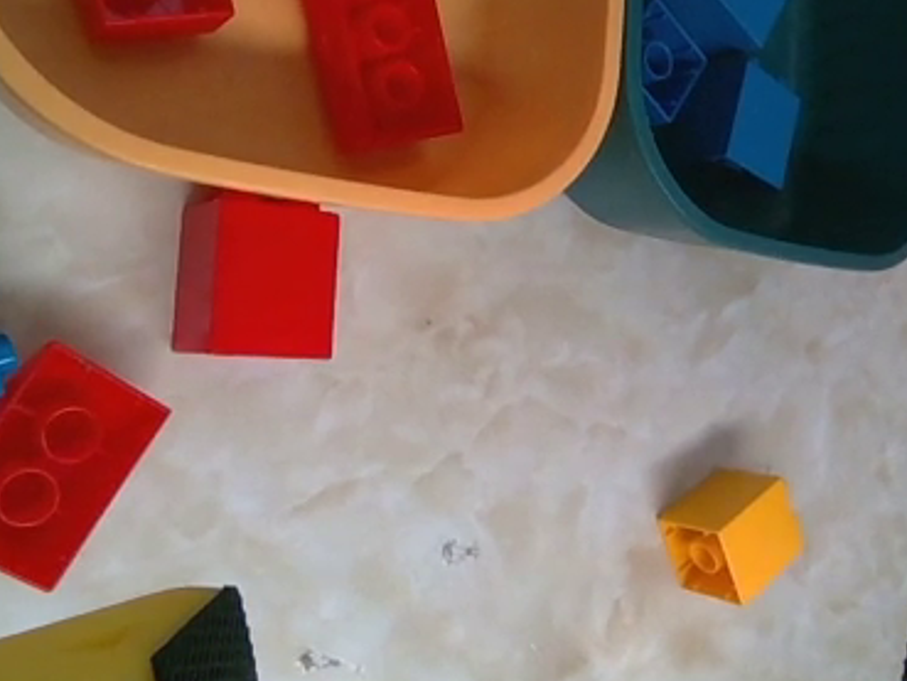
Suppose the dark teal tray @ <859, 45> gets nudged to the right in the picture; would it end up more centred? no
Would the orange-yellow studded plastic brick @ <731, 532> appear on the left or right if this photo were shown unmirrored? right
